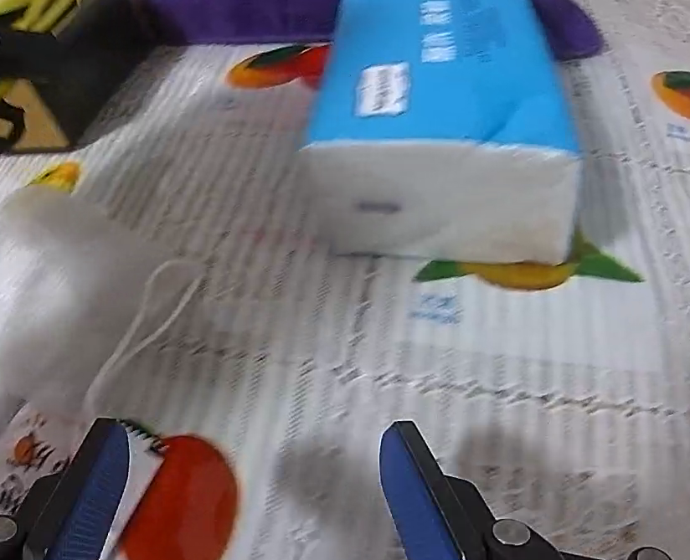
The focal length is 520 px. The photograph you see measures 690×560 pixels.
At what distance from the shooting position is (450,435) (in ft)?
0.494

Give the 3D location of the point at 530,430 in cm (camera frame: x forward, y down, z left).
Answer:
(14.8, 4.5, -5.9)

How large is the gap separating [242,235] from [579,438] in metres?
0.149

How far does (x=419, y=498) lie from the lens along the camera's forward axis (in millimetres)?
92

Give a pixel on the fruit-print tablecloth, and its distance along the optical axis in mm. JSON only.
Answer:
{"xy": [621, 399], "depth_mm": 149}

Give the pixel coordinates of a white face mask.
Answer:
(52, 282)

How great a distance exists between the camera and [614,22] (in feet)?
0.927

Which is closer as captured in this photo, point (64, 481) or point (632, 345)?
point (64, 481)

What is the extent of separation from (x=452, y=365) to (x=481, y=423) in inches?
0.85

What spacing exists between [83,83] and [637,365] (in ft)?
1.036

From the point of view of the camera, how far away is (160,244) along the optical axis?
0.695 feet

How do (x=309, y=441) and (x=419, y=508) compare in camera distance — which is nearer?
(x=419, y=508)

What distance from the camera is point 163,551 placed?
0.447 ft

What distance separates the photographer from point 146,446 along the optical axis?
15.8cm

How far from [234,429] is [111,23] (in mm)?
271

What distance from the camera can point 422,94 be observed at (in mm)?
157

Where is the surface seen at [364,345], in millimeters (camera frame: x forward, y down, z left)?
(172, 22, -7)

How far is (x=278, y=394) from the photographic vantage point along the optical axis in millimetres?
165

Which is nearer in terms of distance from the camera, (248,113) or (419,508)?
(419,508)
